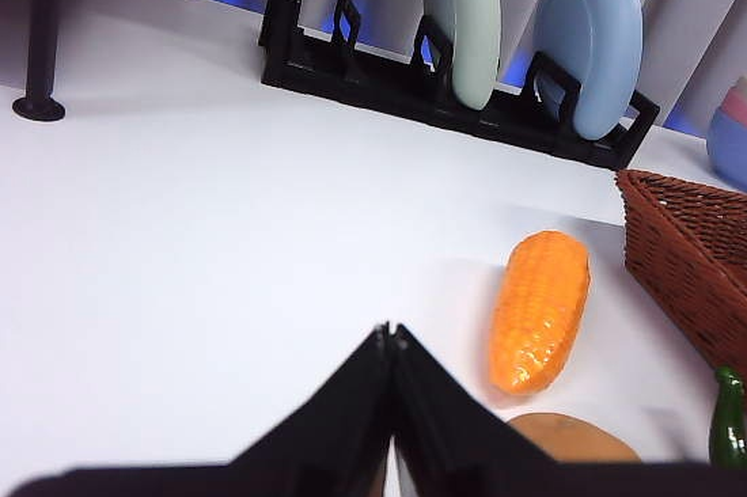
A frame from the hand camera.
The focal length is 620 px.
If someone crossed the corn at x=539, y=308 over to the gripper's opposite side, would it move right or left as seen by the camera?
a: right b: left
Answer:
b: left
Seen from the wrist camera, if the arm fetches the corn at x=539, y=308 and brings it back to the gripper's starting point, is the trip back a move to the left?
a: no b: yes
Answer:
b: yes
